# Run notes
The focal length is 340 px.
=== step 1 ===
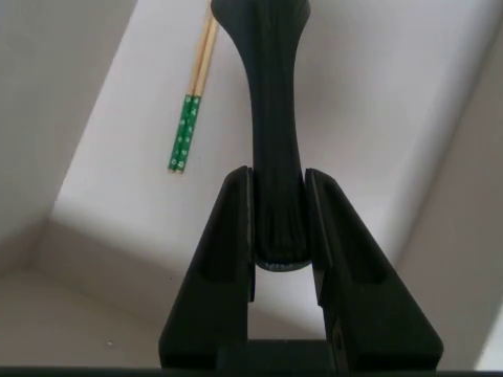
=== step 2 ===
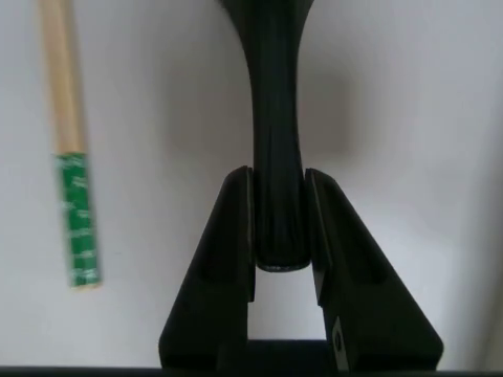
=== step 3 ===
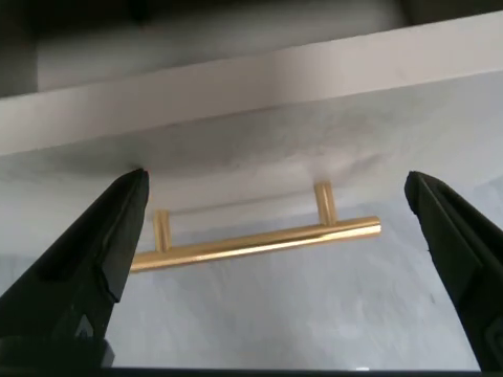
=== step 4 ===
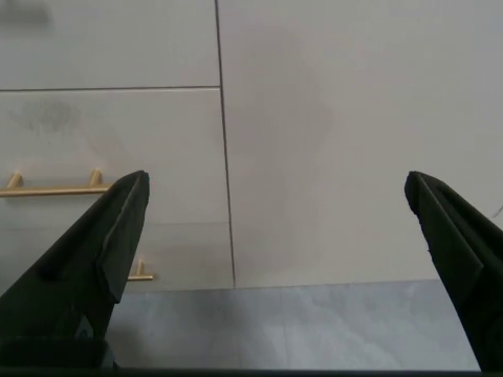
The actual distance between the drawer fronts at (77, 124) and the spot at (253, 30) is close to 20cm.
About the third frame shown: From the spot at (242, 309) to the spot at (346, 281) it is 20cm.
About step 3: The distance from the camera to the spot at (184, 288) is 65cm.
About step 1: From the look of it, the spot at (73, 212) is 34cm from the camera.
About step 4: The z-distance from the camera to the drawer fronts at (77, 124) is 35cm.
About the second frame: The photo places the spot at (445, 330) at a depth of 21cm.
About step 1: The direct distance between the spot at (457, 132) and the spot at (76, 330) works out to 37cm.
